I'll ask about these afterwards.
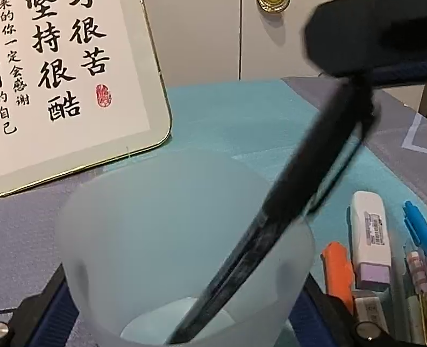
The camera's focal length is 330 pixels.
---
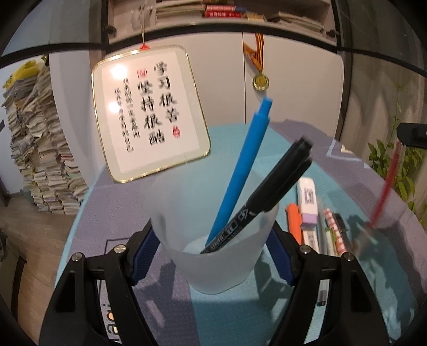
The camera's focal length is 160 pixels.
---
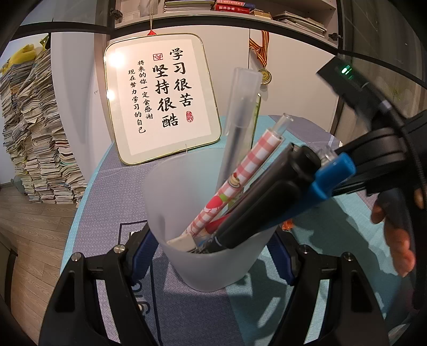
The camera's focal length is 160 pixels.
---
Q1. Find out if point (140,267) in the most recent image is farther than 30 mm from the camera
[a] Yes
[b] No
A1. a

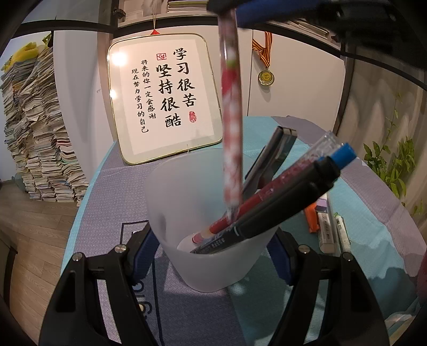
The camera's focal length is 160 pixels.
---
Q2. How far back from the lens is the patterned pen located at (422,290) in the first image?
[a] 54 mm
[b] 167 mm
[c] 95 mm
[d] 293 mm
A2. b

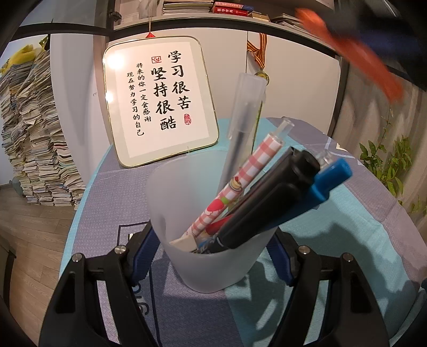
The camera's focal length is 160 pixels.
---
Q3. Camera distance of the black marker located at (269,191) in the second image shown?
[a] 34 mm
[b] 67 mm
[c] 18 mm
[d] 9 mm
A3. b

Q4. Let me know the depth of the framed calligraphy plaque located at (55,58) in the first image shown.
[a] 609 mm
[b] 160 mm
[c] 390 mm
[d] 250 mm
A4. d

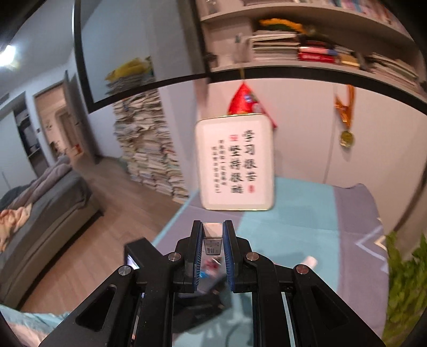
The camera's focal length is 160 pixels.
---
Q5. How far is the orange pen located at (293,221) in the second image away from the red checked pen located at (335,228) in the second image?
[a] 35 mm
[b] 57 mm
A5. b

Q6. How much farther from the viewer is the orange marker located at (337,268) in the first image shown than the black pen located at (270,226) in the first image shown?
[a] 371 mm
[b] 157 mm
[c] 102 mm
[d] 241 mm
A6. c

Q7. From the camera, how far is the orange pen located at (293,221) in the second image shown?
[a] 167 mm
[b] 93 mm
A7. a

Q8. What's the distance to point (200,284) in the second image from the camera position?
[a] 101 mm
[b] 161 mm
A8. a

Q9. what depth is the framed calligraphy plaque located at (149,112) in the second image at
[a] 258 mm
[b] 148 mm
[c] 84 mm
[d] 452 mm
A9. a

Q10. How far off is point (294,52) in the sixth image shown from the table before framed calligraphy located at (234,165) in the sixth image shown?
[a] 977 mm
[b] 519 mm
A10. b

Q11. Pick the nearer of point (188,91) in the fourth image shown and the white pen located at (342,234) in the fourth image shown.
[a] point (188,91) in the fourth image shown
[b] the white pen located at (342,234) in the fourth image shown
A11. b

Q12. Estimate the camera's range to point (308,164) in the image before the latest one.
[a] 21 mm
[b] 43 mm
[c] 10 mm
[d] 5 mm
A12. b

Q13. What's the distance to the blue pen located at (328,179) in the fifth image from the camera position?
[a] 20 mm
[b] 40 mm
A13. b

